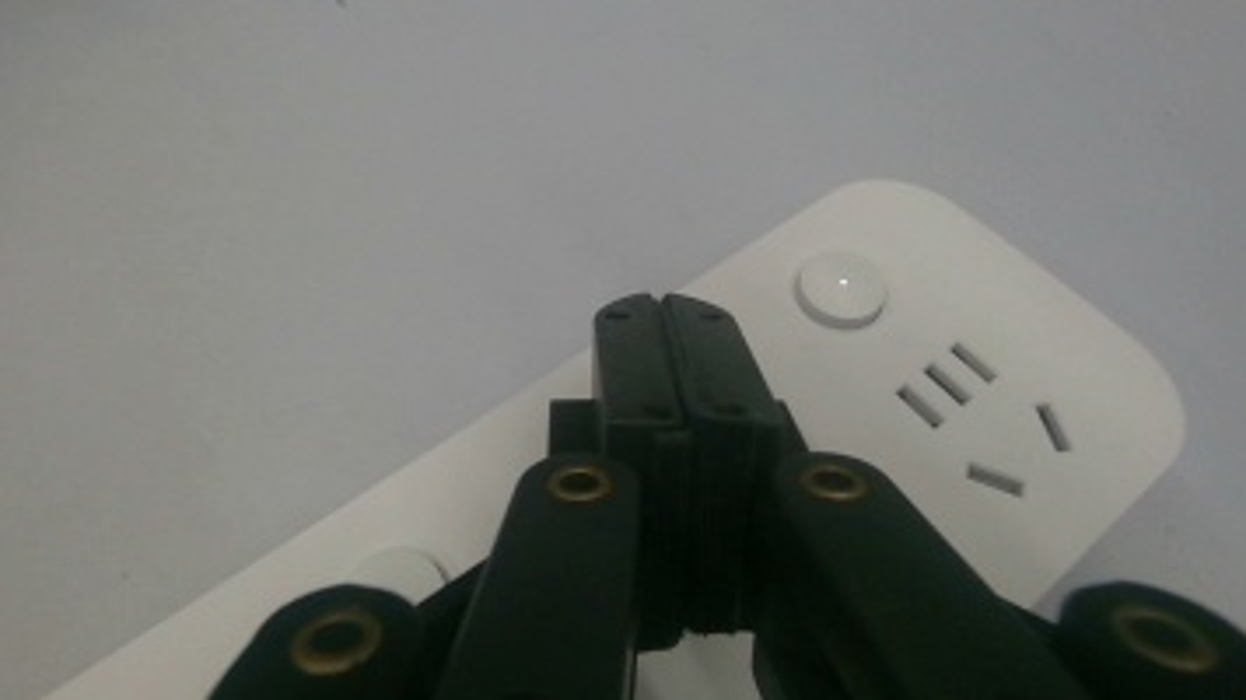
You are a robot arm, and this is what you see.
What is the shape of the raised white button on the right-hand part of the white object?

Round

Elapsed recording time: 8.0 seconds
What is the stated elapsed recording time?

8.0 seconds

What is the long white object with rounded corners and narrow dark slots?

A power strip

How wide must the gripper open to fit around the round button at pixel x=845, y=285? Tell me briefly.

It's about 1.4 cm across.

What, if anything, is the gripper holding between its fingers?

The gripper is not holding anything, as its fingers are closed together.

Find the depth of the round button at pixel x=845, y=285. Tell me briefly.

Roughly 12.5 cm.

